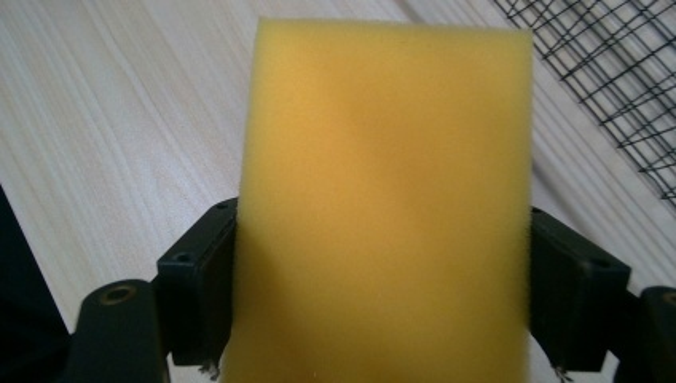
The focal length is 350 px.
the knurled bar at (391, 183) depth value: knurled bar not visible
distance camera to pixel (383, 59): 0.072 metres
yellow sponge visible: yes
